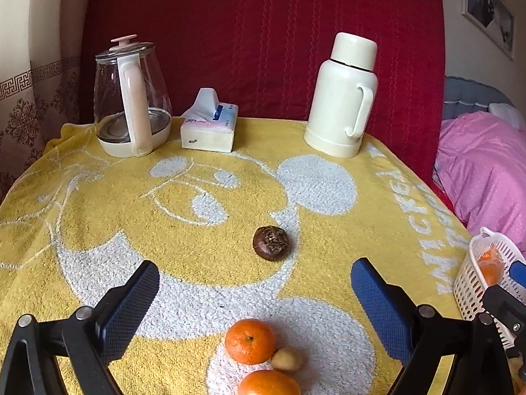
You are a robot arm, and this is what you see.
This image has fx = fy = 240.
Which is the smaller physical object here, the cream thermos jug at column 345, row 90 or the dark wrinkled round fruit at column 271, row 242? dark wrinkled round fruit
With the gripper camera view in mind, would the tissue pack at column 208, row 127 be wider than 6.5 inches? nope
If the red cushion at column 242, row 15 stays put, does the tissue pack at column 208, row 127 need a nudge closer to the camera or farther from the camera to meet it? farther
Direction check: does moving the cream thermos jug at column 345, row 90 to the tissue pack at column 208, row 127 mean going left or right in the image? left
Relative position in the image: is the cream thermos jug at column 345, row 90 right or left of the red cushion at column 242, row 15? right
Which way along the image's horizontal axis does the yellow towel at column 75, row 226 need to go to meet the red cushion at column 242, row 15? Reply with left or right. right
